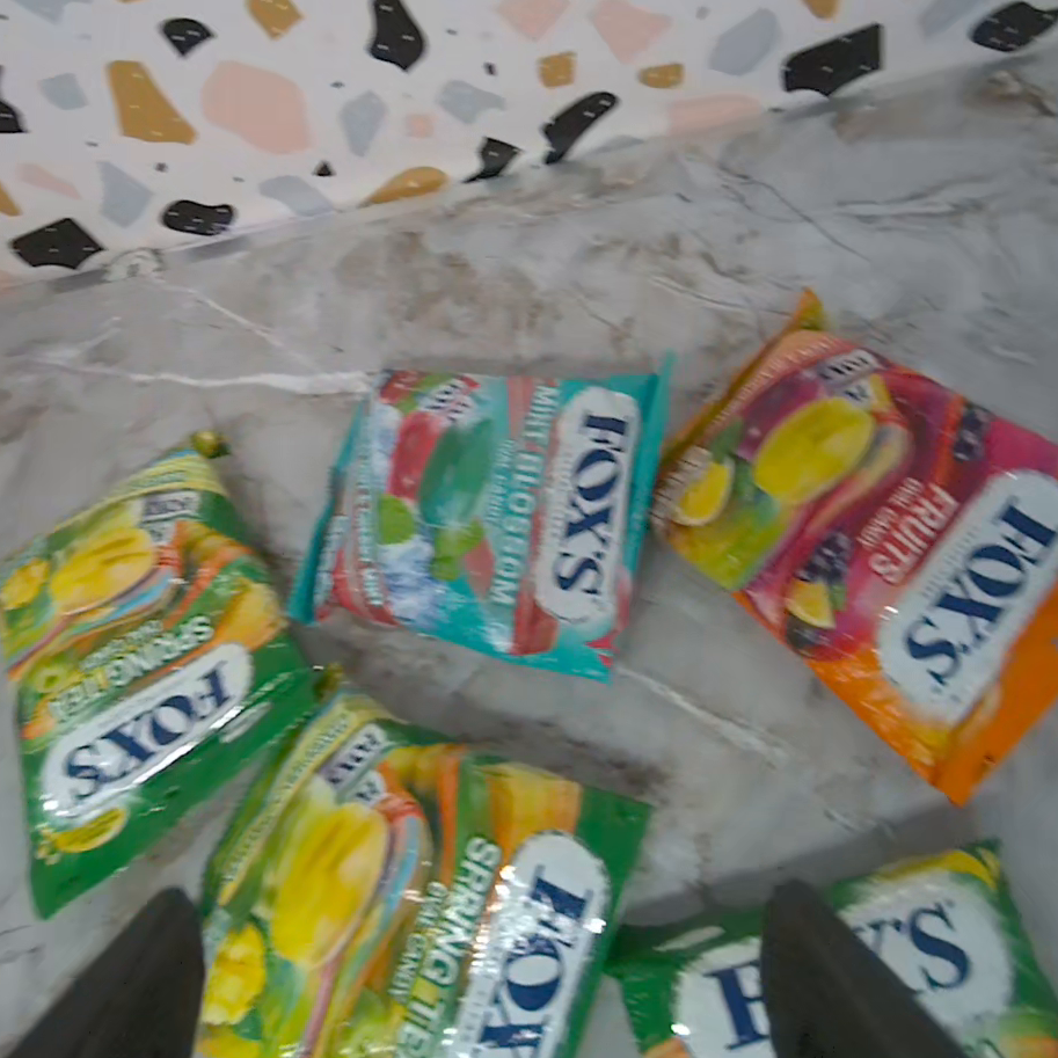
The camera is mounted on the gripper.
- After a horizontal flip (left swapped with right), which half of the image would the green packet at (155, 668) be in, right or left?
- right
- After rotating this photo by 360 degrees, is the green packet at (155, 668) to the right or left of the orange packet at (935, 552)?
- left
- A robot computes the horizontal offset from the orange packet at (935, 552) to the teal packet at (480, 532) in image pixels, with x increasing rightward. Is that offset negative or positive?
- negative
